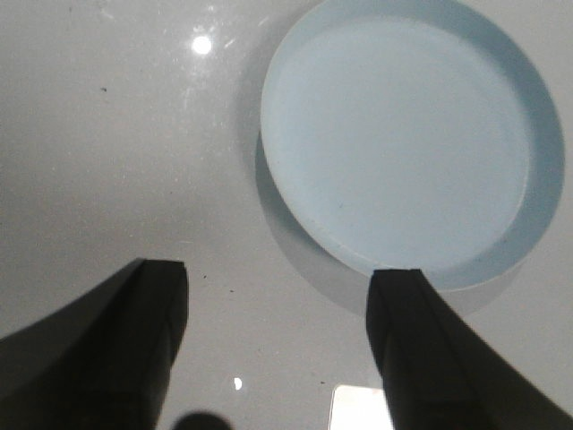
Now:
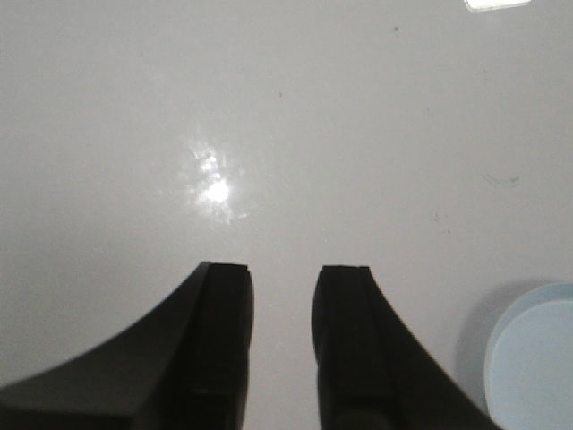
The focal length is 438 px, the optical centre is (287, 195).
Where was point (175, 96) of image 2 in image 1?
out of view
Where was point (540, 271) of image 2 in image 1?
out of view
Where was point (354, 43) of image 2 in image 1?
out of view
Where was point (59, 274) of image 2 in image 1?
out of view
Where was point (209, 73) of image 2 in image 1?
out of view
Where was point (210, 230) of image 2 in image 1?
out of view
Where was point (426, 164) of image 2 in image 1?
out of view
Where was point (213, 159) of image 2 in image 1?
out of view
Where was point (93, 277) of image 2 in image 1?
out of view
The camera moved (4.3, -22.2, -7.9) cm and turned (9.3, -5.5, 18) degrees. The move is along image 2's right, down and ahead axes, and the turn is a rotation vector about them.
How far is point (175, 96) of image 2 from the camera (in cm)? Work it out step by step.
Same point in image 1: out of view, so can't triangulate
Depth by eye ≈ 49.2 cm
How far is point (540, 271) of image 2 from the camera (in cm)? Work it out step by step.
Same point in image 1: out of view, so can't triangulate
Depth by eye ≈ 40.5 cm
